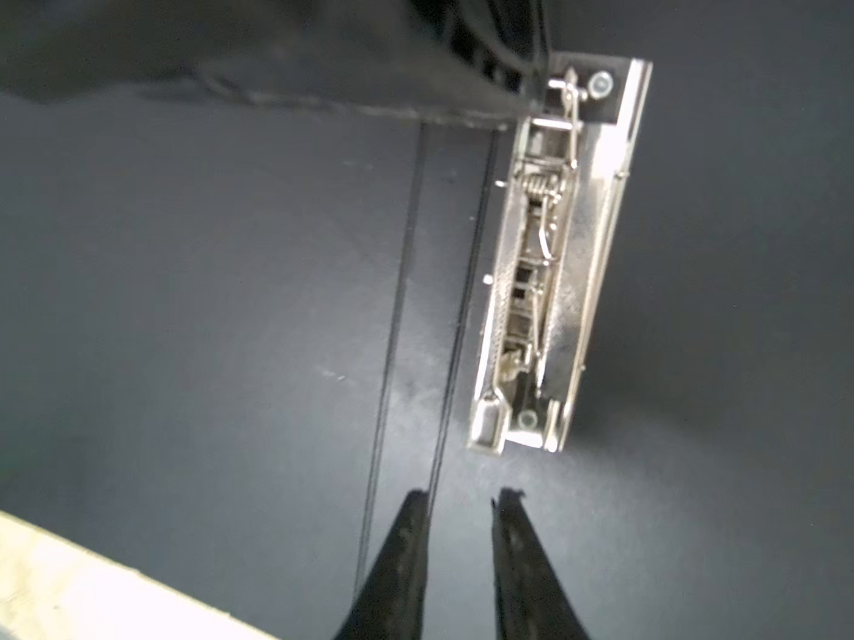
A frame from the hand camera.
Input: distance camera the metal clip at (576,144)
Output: Around 109 millimeters
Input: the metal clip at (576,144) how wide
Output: Around 31 millimeters
